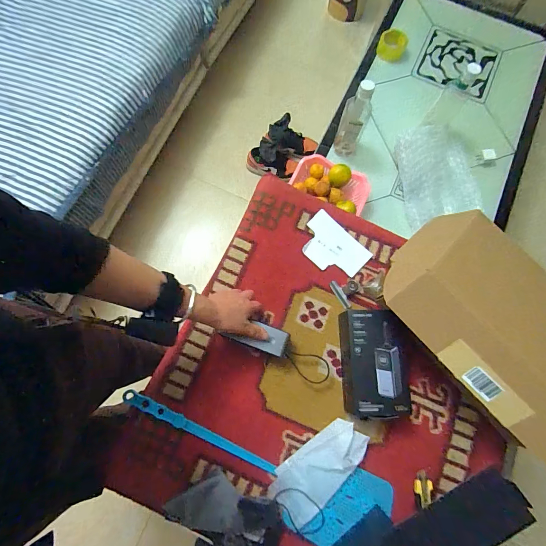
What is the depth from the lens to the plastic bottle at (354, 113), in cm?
94.4
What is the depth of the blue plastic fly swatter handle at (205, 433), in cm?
59.0
